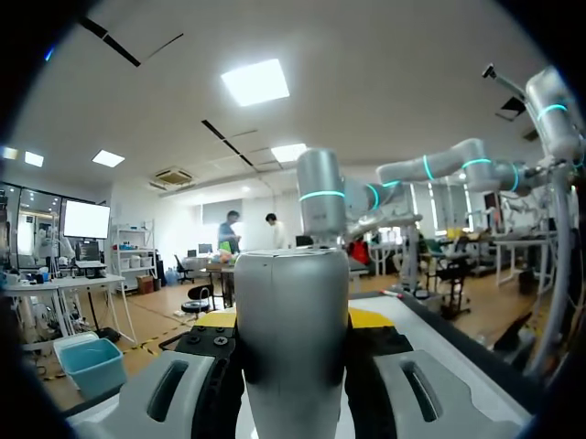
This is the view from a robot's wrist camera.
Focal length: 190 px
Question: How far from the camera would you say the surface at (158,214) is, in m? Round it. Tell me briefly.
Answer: Depth: 4.3m.

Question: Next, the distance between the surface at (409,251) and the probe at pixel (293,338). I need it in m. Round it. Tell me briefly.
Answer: 2.4m

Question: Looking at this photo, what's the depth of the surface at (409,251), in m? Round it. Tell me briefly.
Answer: Depth: 2.1m.

